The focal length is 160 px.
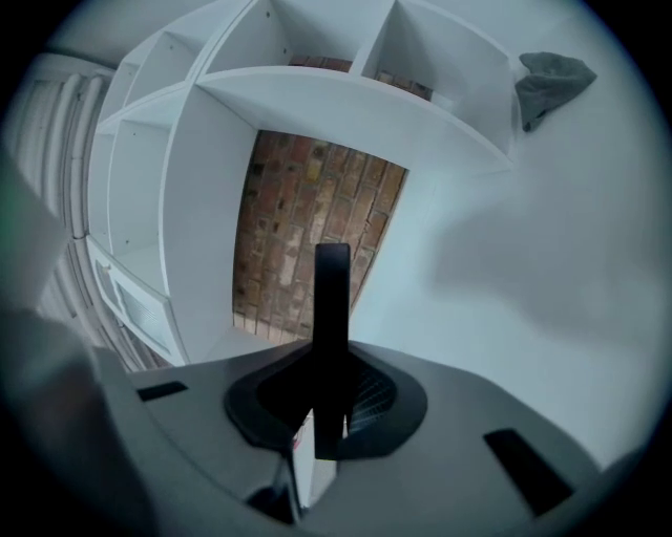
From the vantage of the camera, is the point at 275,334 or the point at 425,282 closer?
the point at 425,282

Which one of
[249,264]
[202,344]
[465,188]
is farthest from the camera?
[249,264]

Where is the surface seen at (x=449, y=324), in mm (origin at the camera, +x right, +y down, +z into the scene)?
(173, 90, 200)

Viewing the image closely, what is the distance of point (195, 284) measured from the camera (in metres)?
0.308

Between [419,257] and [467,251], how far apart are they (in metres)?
0.138

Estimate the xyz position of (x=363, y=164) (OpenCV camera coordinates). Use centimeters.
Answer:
(8.4, -28.8, 40.5)

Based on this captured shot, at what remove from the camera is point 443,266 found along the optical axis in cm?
25.2

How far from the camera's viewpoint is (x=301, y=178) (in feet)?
1.402

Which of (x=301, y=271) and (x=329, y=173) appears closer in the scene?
(x=329, y=173)

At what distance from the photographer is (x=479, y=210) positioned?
0.628ft

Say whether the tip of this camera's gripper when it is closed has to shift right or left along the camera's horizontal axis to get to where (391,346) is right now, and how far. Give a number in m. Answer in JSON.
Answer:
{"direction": "right", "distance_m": 0.141}

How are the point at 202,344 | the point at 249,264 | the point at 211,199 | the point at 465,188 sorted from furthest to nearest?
the point at 249,264 → the point at 202,344 → the point at 211,199 → the point at 465,188

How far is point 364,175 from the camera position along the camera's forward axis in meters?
0.416

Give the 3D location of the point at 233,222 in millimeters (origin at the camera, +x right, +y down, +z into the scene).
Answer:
(-285, -120, 399)

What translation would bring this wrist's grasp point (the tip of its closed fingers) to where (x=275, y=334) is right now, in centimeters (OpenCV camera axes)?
(-24.6, 24.5, 52.5)

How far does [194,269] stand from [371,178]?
0.512 meters

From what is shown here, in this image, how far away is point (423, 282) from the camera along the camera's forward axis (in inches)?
11.80

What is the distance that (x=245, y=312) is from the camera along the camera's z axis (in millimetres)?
602

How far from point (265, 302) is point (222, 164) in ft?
1.573

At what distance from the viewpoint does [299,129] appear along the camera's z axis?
11.24 inches

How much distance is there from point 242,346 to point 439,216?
706mm

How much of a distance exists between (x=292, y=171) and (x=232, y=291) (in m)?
0.497

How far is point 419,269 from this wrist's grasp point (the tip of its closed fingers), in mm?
299

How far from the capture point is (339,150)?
0.395 meters

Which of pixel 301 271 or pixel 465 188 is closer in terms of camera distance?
pixel 465 188

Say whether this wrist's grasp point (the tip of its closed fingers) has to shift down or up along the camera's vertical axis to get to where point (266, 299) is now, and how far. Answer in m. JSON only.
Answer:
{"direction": "down", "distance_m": 0.078}

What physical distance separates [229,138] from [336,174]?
28.8 cm
